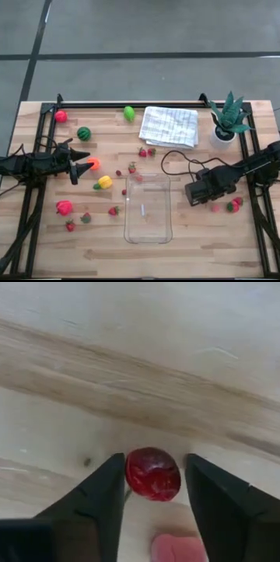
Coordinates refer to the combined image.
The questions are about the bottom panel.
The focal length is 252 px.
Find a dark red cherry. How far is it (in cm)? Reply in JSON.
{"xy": [153, 473], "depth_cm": 9.6}
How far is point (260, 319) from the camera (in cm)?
9.0
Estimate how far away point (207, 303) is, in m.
0.09
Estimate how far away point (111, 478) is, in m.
0.08
